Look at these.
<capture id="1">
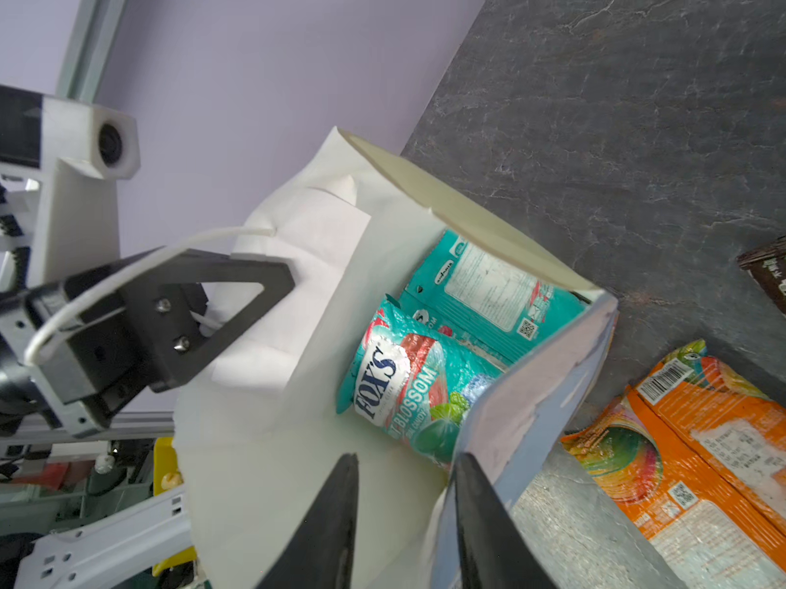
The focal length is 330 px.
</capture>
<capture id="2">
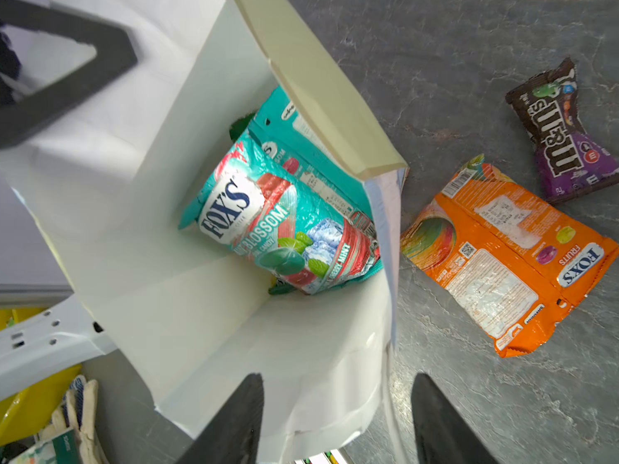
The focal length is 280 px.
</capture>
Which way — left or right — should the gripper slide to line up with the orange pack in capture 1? right
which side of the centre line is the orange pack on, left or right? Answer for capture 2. right
